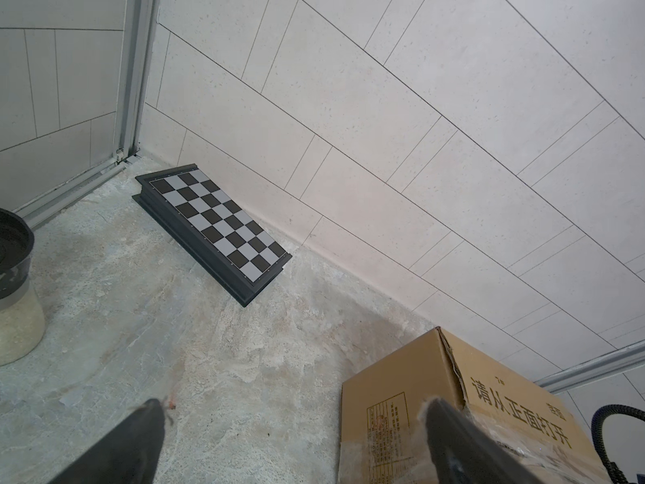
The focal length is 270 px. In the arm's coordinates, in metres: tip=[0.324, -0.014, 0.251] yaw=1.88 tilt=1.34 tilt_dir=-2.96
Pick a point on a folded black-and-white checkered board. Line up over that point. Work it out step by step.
Folded black-and-white checkered board: at (213, 221)
Going straight down, the gripper lands: below the image
Error right in the image ≈ -0.036 m
Error up in the image ≈ 0.334 m
Image right, in the arm's axes = (cos(yaw), sin(yaw)) = (cos(1.88), sin(1.88)) = (-0.304, 0.953)
Image up, in the arm's axes = (-sin(yaw), cos(yaw)) = (-0.953, -0.304)
Move = error right * image right + error up * image up = -0.036 * (-0.304, 0.953) + 0.334 * (-0.953, -0.304) = (-0.307, -0.136) m
Target = tip + move = (0.324, -0.014) + (-0.307, -0.136) = (0.017, -0.150) m
Distance to move = sqrt((-0.307)^2 + (-0.136)^2) = 0.336 m
Lined up to begin with (within 0.02 m)? 0.336 >= 0.02, so no
